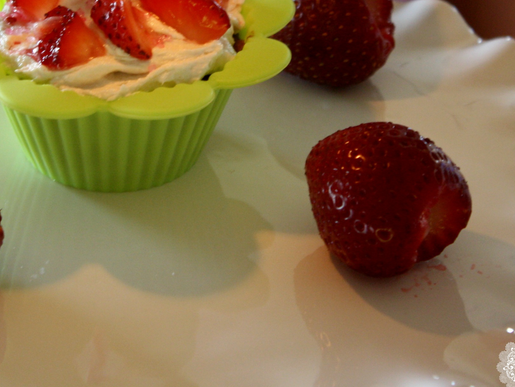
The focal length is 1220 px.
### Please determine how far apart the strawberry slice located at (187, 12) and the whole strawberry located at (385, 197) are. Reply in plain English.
Just about 8 centimeters.

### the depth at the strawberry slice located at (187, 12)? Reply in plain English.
The strawberry slice located at (187, 12) sits about 33 centimeters away.

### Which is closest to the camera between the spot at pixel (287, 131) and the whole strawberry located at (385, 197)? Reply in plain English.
Pretty sure it's the whole strawberry located at (385, 197).

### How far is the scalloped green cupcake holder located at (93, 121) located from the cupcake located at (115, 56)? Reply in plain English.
Around 2 centimeters.

